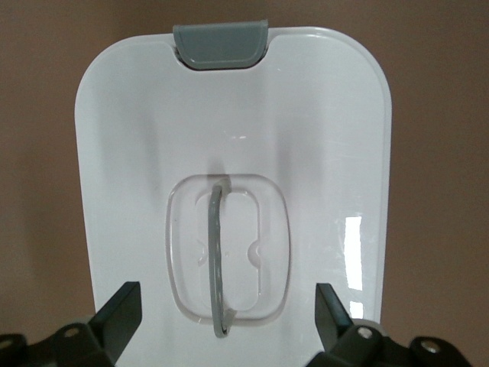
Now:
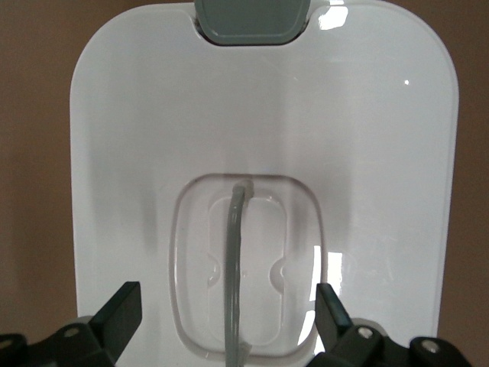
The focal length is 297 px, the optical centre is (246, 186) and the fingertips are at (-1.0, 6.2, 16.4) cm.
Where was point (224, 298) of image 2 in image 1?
[209, 277]
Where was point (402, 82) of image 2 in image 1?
[344, 96]
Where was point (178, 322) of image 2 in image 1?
[176, 295]
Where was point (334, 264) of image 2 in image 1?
[298, 243]
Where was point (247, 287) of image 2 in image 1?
[230, 265]
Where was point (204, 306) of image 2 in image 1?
[196, 282]
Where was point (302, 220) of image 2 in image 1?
[272, 210]
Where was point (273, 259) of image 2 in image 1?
[249, 241]
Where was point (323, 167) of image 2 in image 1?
[285, 166]
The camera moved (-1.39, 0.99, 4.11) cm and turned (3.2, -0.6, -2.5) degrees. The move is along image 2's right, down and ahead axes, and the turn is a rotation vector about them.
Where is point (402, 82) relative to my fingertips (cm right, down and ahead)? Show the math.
Match in image 1: (344, 96)
Lens distortion: small
Corrected for the turn = (344, 96) rotated by (-3.2, 0.6, 2.5) degrees = (349, 118)
Disparity in x = 349 - 402 = -53 px
Pixels from centre = 349 - 246 = 103 px
Depth = (focal length * move right - pixels from centre * move ahead) / disparity = (297 * (-1.39) - 103 * 4.11) / (-53) = (-412.83 - 423.33) / (-53) = -836.16 / (-53) = 15.8 cm
Right of the camera = (x - centre x) * depth / focal length = (402 - 246) * 15.8 / 297 = 8.3 cm
Down from the camera = (y - centre y) * depth / focal length = (82 - 186) * 15.8 / 297 = -5.5 cm
From the fingertips = (right, down, depth) - fingertips = (8.3, -5.5, 15.8) - (-1.0, 6.2, 16.4) = (9.3, -11.7, -0.6) cm
If I closed now, would that point be between the fingertips? no
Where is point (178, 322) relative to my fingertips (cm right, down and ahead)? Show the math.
Match in image 1: (176, 295)
Lens distortion: small
Corrected for the turn = (176, 295) rotated by (-3.2, 0.6, 2.5) degrees = (173, 311)
Disparity in y = 311 - 322 = -11 px
Pixels from centre = 311 - 186 = 125 px
Depth = (focal length * move down - pixels from centre * move ahead) / disparity = (297 * 0.99 - 125 * 4.11) / (-11) = (294.03 - 513.75) / (-11) = -219.72 / (-11) = 20.0 cm
Right of the camera = (x - centre x) * depth / focal length = (178 - 246) * 20.0 / 297 = -4.6 cm
Down from the camera = (y - centre y) * depth / focal length = (322 - 186) * 20.0 / 297 = 9.2 cm
From the fingertips = (right, down, depth) - fingertips = (-4.6, 9.2, 20.0) - (-1.0, 6.2, 16.4) = (-3.6, 3.0, 3.6) cm
If I closed now, would that point be between the fingertips? no
